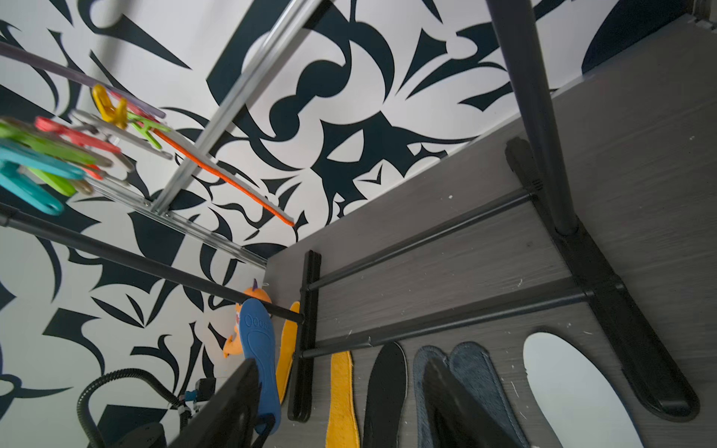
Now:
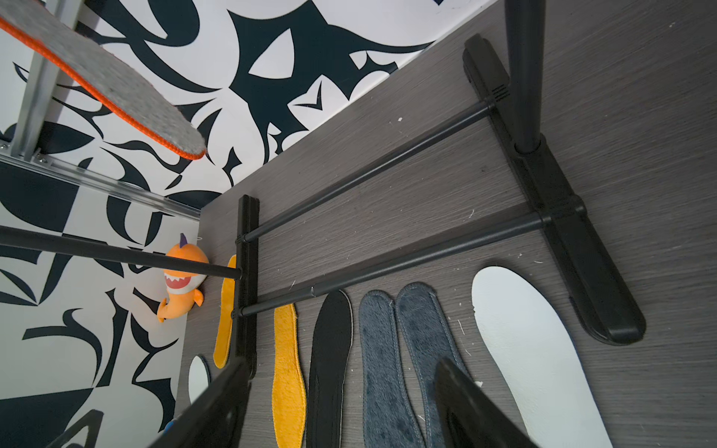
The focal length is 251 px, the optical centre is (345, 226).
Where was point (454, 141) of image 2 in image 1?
[500, 218]
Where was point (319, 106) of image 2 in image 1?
[379, 182]
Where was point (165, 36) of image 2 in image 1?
[274, 136]
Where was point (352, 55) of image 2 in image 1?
[409, 145]
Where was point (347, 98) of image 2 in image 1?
[403, 176]
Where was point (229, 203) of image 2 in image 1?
[294, 256]
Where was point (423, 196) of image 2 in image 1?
[473, 264]
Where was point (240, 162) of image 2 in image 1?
[307, 222]
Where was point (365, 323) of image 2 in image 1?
[419, 376]
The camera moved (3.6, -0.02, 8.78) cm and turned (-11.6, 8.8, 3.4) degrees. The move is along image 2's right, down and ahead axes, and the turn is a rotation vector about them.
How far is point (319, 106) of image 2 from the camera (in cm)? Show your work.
Match in image 1: (379, 182)
Lens distortion: small, but non-square pixels can throw off triangulation
Estimated depth ≈ 56.7 cm
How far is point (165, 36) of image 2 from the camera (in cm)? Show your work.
Match in image 1: (274, 136)
Lens distortion: small, but non-square pixels can throw off triangulation
Estimated depth ≈ 42.2 cm
